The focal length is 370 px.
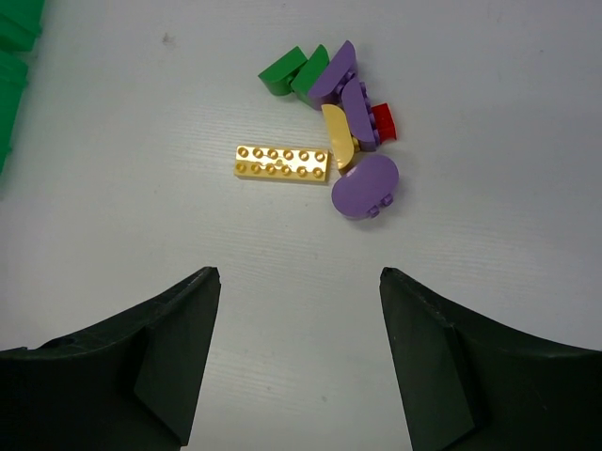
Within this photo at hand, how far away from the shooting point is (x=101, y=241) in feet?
1.368

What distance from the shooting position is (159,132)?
413mm

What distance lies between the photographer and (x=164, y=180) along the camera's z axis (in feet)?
1.327

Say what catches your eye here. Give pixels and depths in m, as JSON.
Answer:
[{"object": "small red lego", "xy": [383, 121], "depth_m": 0.336}, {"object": "long yellow lego", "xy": [283, 160], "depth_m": 0.363}]

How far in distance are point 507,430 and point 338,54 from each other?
13.29 inches

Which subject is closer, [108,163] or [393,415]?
[393,415]

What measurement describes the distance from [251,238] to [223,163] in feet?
0.282

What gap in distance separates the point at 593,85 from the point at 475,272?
186 mm

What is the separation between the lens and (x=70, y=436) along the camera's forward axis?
0.062 meters

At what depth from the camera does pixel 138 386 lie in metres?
0.080

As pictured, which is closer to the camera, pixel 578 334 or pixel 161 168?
pixel 578 334

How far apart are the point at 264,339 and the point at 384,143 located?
219 millimetres

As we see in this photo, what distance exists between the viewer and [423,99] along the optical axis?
344 mm

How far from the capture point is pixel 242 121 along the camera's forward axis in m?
0.388

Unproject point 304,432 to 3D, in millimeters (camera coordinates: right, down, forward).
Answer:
(6, 192, 338)

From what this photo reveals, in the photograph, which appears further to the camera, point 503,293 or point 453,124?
point 453,124

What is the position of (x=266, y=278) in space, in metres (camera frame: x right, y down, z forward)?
(-0.030, 0.054, 0.363)

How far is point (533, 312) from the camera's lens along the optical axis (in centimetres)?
30.2
